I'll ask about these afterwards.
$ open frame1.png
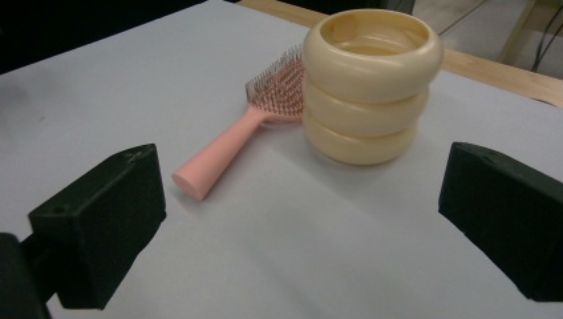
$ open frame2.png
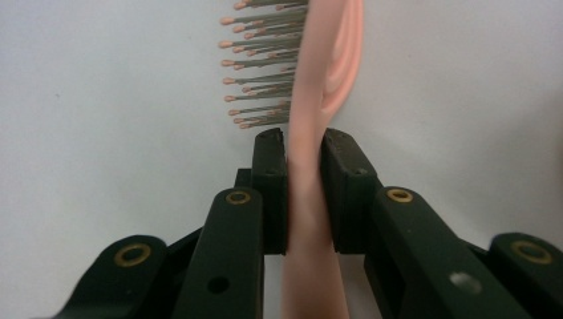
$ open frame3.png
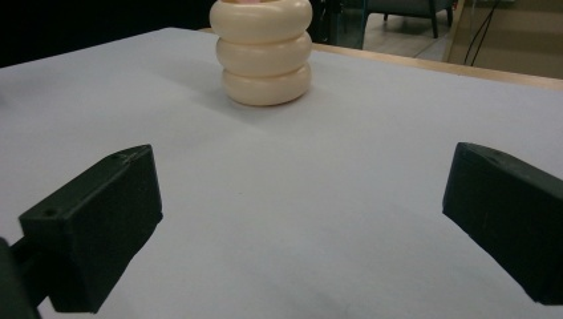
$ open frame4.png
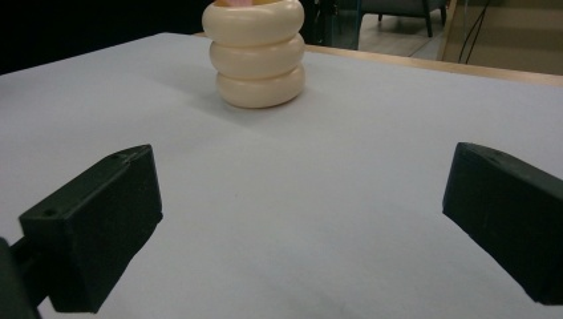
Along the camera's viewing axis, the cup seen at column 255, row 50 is 276 mm out.
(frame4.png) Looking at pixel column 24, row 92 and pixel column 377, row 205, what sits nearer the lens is pixel column 377, row 205.
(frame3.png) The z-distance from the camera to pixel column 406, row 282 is 144 mm.
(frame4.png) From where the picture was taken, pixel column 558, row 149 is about 215 mm away.
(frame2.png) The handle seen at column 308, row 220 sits 87 mm from the camera.
